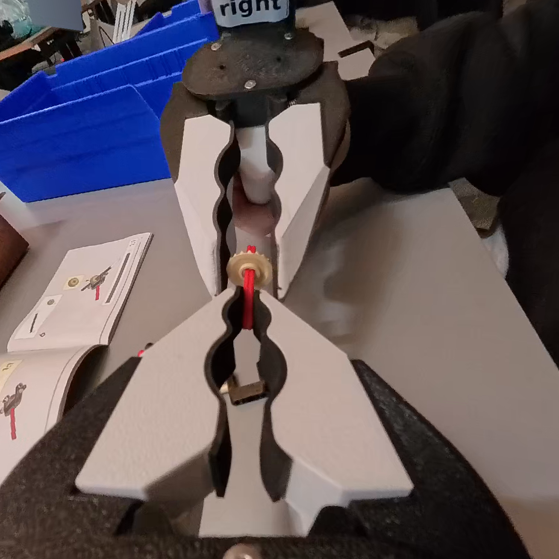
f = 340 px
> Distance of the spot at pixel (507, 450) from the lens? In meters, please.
0.156m
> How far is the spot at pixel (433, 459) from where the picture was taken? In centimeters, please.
6.9cm
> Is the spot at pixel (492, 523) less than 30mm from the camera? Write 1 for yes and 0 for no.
0
